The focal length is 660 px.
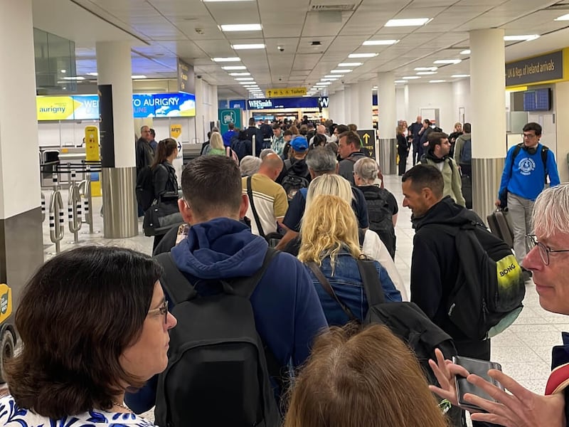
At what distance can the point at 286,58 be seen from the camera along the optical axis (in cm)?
1567

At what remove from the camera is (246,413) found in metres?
1.87

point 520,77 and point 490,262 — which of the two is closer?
point 490,262

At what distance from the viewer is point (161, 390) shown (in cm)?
192

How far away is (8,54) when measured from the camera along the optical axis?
17.3 feet

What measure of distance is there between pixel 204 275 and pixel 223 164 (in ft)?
1.88

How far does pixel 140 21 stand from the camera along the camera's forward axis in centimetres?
905

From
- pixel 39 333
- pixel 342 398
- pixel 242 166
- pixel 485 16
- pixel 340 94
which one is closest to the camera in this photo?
pixel 342 398

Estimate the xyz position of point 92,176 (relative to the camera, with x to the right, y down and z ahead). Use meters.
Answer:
(-5.68, -1.08, 19.47)

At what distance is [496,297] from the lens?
9.96 feet

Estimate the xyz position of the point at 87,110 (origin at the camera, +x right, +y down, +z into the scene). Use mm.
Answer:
(-5946, -3096, 19875)

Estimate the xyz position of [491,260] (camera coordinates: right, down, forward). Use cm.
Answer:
(96, 22, 307)

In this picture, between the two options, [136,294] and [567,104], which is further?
[567,104]

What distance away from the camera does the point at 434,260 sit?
3127 mm

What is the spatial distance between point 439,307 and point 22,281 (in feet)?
12.6

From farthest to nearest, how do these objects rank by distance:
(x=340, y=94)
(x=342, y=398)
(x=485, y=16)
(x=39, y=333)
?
(x=340, y=94) > (x=485, y=16) > (x=39, y=333) > (x=342, y=398)

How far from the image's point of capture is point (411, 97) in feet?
102

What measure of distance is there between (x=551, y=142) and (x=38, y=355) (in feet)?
59.0

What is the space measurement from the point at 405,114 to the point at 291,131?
19835mm

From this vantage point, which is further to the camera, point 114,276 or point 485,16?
point 485,16

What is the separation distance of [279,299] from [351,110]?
27103 mm

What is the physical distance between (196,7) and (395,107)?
13.5 m

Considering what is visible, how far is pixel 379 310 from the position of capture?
8.25ft
